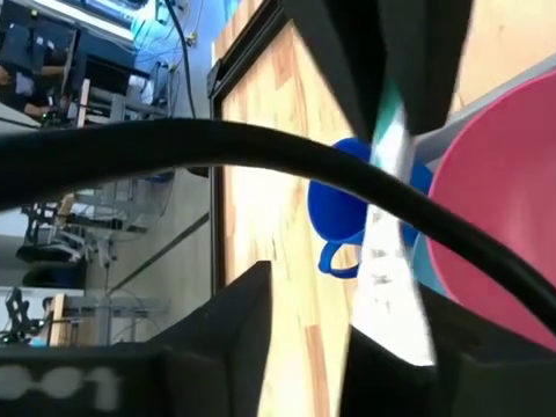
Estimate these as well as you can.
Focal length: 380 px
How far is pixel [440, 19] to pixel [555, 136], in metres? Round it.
0.20 metres.
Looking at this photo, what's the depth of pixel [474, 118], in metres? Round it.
0.23 metres.
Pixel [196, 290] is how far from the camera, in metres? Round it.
2.84 metres.
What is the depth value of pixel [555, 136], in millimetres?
218 millimetres.
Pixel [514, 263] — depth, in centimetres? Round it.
7 centimetres.
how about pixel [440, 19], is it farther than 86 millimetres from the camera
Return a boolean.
False
